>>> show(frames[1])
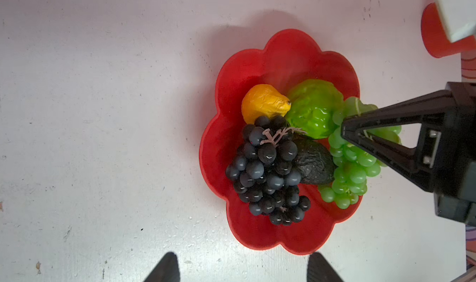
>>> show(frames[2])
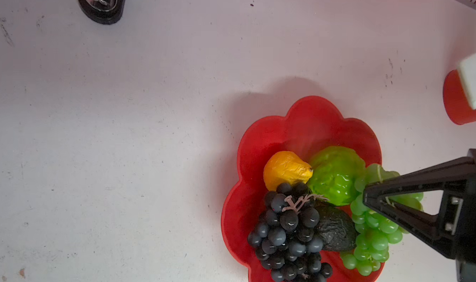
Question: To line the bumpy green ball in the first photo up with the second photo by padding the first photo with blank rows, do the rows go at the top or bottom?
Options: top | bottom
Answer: top

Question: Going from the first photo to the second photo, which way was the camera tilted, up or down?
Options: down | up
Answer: up

